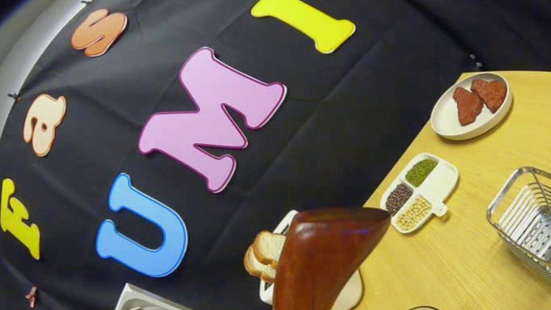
> Give me the range from the camera to the wooden spoon at (316, 278). [cm] Reply in plain English.
The scene depth at the wooden spoon at (316, 278) is 7.2 cm.
> Which object, the surface at (229, 116) or the surface at (323, 262), has more distance to the camera? Reply in plain English.
Of the two, the surface at (229, 116) and the surface at (323, 262), the farther is the surface at (229, 116).
> please estimate depth for the surface at (197, 197)
[cm] Reply in plain English.
The estimated depth of the surface at (197, 197) from the camera is 69.6 cm.
> Are the camera and the surface at (301, 167) more than 100 cm apart? Write 1 for yes and 0 for no.
0
